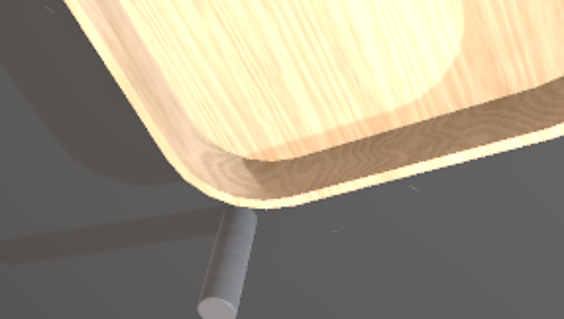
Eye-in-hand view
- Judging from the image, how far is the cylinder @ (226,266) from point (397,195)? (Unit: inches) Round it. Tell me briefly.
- The direct distance between the cylinder @ (226,266) and point (397,195) works out to 4 inches.
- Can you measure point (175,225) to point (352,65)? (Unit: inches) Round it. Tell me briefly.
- Between point (175,225) and point (352,65), the distance is 6 inches.
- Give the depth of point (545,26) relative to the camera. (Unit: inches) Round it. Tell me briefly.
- The depth of point (545,26) is 13 inches.
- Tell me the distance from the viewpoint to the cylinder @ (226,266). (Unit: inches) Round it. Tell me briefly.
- Along the camera's viewing axis, the cylinder @ (226,266) is 15 inches out.
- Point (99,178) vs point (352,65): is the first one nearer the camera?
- nope
